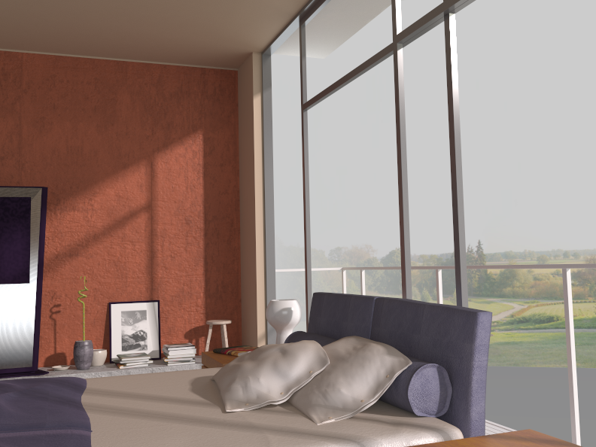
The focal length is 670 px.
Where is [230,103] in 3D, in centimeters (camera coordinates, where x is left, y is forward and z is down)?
(69, 686, -123)

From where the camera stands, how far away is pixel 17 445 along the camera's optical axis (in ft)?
6.84

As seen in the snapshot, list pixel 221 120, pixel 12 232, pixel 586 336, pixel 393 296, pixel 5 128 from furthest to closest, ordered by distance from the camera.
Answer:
pixel 393 296 > pixel 586 336 > pixel 221 120 > pixel 5 128 > pixel 12 232

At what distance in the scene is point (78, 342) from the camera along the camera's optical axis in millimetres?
5867

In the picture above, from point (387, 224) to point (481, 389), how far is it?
20.9 meters

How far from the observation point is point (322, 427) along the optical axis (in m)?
2.28

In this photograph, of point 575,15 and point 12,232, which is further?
point 575,15

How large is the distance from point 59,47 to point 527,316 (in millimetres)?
18479

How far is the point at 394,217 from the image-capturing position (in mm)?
22976

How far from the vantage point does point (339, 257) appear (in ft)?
77.4

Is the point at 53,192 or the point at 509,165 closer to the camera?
the point at 53,192

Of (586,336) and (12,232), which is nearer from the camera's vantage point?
(12,232)

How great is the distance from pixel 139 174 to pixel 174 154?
0.39m

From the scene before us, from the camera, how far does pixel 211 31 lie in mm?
5780

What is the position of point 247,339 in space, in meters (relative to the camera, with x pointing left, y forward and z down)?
(0.48, 6.51, 1.12)

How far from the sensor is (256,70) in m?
6.36

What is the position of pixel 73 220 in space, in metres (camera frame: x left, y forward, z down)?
(2.08, 6.29, -0.03)

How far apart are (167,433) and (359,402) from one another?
26.4 inches

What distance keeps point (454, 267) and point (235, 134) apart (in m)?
3.07

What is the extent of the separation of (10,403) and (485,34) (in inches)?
868

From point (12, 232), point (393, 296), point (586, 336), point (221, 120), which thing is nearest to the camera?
point (12, 232)

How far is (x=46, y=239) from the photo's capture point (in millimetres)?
6202

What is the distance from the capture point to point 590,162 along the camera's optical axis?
20833 mm
